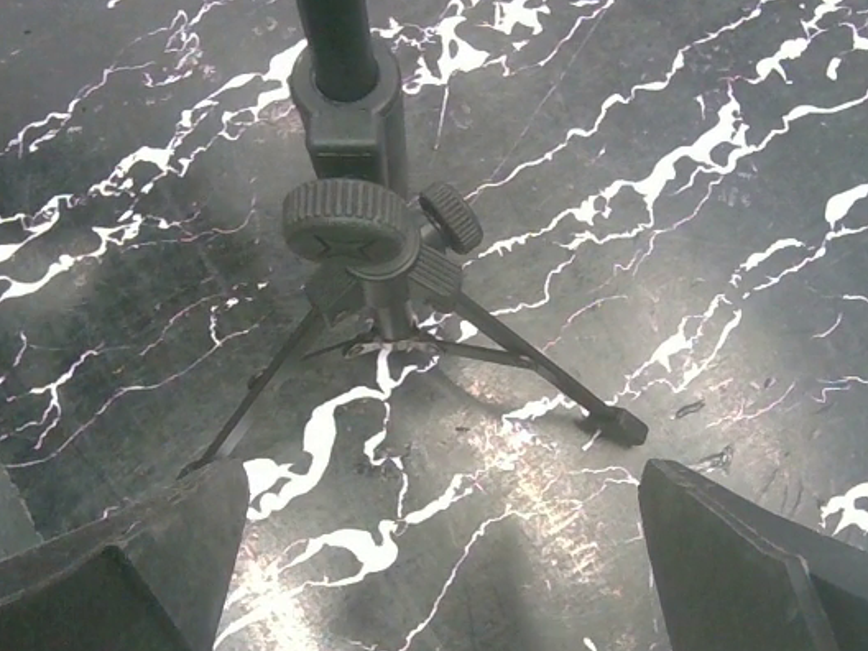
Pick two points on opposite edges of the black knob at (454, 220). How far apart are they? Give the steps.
Physical size ≈ 2.1 cm
Opposite edges: (430, 185), (474, 249)
Size in the image = √((474 − 430)² + (249 − 185)²) = 78 px
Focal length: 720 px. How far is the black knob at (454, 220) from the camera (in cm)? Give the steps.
Distance = focal length × physical size ÷ size in the image = 720 × 2.1 ÷ 78 = 19.4 cm
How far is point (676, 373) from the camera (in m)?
0.277
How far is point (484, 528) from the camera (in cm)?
26.2
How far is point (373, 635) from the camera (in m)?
0.253
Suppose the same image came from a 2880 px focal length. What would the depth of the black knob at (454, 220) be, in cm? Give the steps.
Distance = focal length × physical size ÷ size in the image = 2880 × 2.1 ÷ 78 = 77.5 cm
